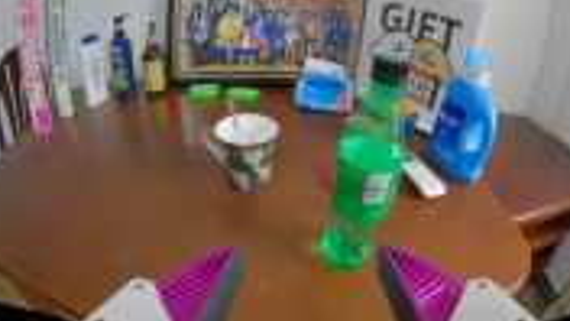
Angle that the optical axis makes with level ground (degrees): 35
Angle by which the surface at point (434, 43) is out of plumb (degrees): 1
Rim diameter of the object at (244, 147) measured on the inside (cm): 8.5
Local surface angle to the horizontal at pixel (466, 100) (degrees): 86
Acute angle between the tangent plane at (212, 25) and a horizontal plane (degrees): 79
